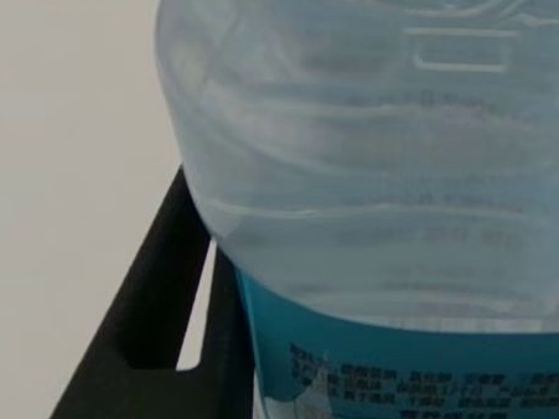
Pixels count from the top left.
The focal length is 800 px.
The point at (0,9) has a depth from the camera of 30.0 cm.
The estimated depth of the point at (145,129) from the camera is 25.8 cm.
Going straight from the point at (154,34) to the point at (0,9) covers 6.0 cm.
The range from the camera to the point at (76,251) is 23.0 cm.
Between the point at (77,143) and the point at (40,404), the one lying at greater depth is the point at (77,143).
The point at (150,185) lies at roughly 24.4 cm from the camera.
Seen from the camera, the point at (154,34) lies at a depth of 28.6 cm.
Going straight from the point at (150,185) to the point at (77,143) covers 3.1 cm.
